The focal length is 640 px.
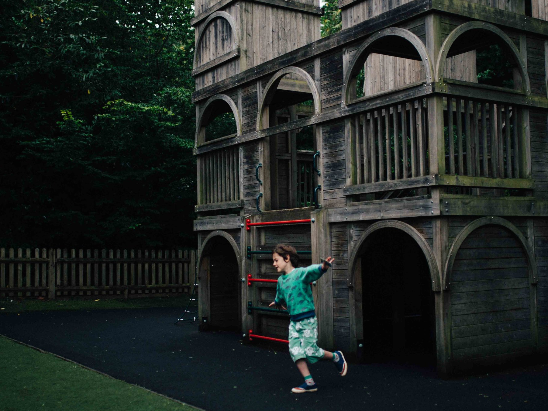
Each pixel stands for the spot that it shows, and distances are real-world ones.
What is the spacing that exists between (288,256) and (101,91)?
14917 millimetres

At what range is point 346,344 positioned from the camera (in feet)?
29.5

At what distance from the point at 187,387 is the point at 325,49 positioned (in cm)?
529

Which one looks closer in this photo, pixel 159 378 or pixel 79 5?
pixel 159 378

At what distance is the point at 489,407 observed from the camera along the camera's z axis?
6260mm

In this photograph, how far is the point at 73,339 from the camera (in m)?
10.9

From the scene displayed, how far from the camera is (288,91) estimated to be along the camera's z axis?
1203cm

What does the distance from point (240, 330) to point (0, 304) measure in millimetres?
7235

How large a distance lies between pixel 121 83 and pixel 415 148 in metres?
14.4

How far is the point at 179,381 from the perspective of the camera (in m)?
7.61

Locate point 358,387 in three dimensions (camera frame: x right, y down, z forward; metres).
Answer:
(0.97, 2.10, 7.32)

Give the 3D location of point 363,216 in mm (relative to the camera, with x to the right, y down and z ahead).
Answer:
(1236, 148, 8722)

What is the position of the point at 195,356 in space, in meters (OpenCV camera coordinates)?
(-1.18, 2.26, 9.55)

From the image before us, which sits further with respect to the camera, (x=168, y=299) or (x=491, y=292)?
(x=168, y=299)

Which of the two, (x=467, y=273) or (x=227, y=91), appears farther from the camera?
(x=227, y=91)

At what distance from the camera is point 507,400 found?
21.5 feet

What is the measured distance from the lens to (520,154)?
8883 millimetres

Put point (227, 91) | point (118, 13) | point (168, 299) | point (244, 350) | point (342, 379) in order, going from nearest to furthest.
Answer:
point (342, 379), point (244, 350), point (227, 91), point (168, 299), point (118, 13)

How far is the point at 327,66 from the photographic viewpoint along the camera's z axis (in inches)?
380

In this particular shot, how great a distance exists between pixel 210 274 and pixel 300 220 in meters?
3.49

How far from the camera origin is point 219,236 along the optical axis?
487 inches

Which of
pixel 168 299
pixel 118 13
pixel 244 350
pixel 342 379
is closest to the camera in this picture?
pixel 342 379

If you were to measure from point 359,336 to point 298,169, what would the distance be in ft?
19.5
